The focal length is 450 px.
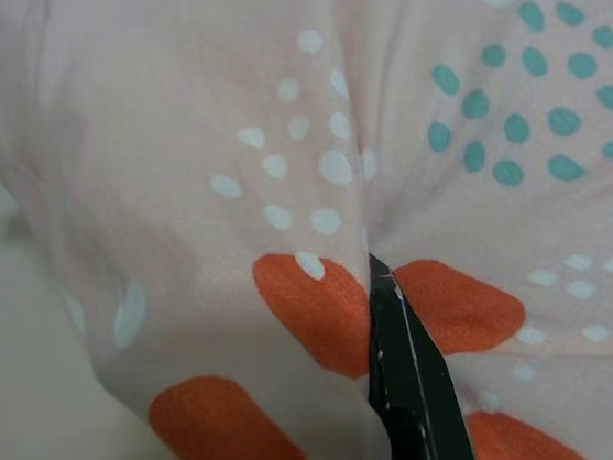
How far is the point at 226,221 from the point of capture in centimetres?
7.5

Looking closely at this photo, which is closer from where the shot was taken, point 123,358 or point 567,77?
point 123,358

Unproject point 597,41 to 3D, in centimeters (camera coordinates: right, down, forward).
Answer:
(7.3, -4.7, 11.1)

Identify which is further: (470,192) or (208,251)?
(470,192)

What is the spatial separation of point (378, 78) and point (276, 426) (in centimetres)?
7.6

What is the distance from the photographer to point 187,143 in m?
0.082

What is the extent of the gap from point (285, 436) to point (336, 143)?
0.169 ft

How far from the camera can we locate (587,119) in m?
0.109

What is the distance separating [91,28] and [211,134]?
0.127 feet

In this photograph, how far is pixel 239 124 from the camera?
0.281 feet

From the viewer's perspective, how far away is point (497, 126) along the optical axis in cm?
10.7

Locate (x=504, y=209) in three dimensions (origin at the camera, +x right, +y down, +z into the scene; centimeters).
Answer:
(4.6, -0.5, 10.5)

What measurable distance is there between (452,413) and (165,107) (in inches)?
2.83

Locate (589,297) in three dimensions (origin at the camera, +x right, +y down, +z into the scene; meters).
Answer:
(0.063, 0.015, 0.100)

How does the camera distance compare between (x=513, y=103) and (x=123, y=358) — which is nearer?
(x=123, y=358)

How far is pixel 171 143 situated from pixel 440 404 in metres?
0.063

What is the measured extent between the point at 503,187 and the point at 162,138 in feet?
0.252

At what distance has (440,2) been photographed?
0.108m

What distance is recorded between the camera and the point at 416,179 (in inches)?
4.12

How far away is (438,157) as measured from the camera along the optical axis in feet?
0.346

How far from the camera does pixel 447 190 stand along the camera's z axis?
0.348 feet
